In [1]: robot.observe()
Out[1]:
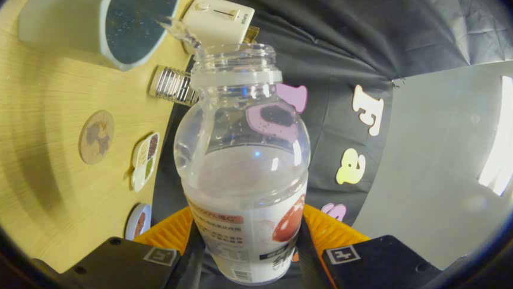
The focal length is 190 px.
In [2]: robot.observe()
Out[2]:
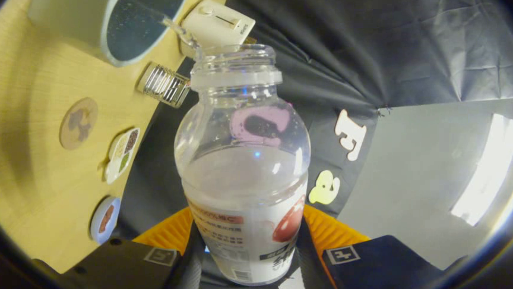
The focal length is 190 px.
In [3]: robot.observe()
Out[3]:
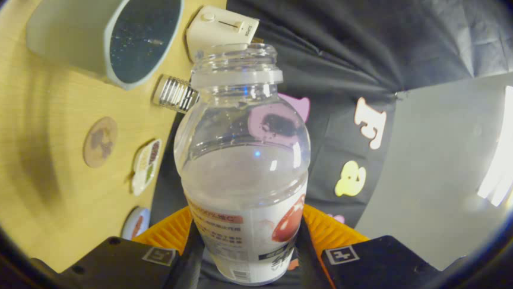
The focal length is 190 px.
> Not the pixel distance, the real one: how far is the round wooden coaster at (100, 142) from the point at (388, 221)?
184.6 centimetres.
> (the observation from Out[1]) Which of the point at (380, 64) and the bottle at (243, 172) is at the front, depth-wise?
The bottle at (243, 172).
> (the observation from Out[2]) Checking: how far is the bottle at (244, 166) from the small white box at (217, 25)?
41.0 centimetres.
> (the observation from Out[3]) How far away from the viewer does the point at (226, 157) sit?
7.8 centimetres.
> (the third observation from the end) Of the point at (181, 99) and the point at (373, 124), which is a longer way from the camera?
The point at (373, 124).
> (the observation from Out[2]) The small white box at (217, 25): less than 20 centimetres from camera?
No.
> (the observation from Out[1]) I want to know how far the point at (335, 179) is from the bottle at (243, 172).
113.9 centimetres.
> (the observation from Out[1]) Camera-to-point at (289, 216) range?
9.0 centimetres.
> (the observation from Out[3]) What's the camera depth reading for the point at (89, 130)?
17.7 centimetres.
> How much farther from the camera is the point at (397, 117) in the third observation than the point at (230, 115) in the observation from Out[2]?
116.0 centimetres.
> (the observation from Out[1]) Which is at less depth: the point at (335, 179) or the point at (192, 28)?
The point at (192, 28).
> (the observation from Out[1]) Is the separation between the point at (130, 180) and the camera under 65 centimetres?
Yes.
